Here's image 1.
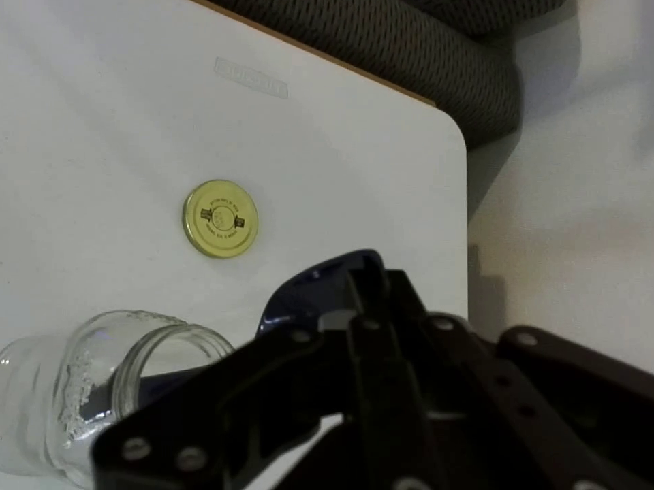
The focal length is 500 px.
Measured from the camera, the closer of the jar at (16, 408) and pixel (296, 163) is the jar at (16, 408).
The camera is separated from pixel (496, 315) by 83.1 cm.
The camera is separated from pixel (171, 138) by 40.1 cm.
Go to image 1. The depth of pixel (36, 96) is 34.4 cm.
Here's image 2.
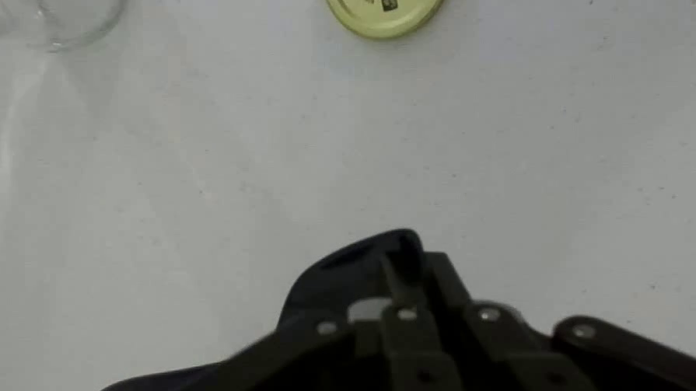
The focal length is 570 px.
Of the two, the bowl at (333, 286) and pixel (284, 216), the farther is pixel (284, 216).
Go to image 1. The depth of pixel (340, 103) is 52.2 cm.
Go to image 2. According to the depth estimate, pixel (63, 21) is 36.0 cm from the camera.
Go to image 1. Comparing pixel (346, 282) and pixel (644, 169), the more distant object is pixel (644, 169).
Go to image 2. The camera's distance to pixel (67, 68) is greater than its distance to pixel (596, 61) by 7.3 cm.
